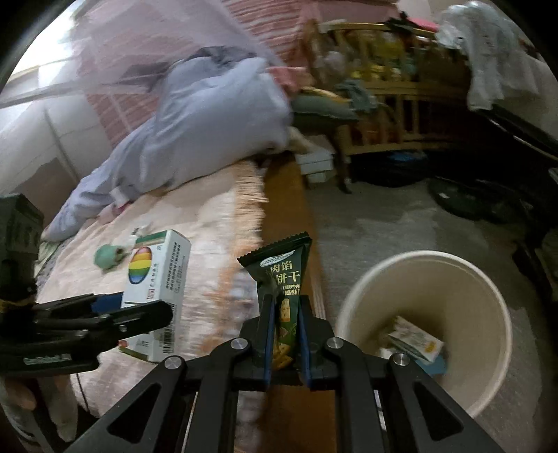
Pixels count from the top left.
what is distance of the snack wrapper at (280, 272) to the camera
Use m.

From where the picture was taken, the snack wrapper at (280, 272) is about 0.117 metres away.

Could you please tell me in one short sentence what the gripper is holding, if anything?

The gripper is holding a dark, crumpled wrapper.

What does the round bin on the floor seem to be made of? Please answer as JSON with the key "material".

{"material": "plastic"}

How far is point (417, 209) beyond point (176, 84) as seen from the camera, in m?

The camera's distance to point (417, 209) is greater than its distance to point (176, 84) by 0.499 metres.

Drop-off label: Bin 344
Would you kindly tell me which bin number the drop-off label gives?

Bin 344

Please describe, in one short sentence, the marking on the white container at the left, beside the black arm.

It has a rainbow-striped logo on it.

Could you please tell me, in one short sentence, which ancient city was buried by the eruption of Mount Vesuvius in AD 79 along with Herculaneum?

The Roman city of Pompeii was buried by that eruption.

